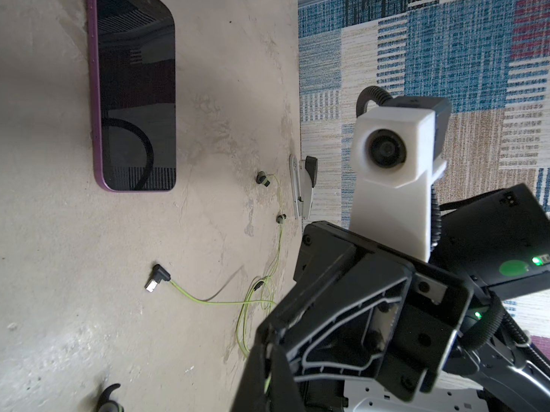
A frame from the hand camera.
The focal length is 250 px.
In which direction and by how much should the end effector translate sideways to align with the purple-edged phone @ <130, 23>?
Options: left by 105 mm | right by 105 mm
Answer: left by 105 mm
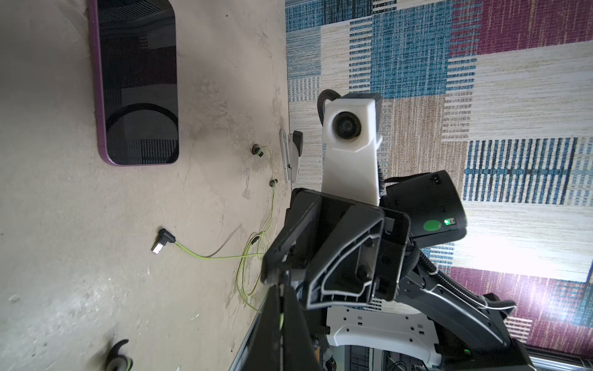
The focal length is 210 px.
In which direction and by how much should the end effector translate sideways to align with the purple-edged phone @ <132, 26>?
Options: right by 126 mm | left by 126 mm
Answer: left by 126 mm
